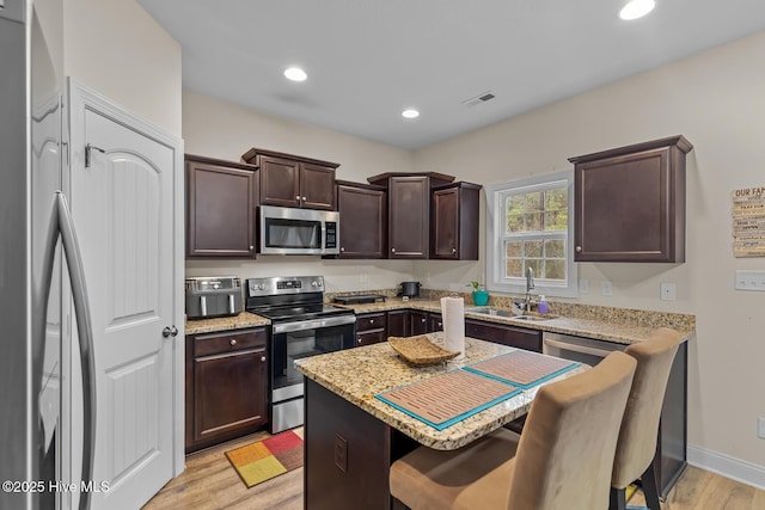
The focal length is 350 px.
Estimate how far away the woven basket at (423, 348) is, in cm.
171.5
